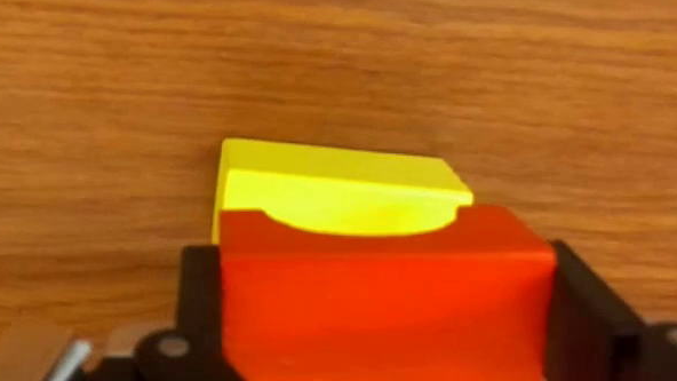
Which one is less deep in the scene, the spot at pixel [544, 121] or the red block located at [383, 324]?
red block located at [383, 324]
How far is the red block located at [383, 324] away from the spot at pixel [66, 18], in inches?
4.7
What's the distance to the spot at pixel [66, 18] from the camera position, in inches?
8.4
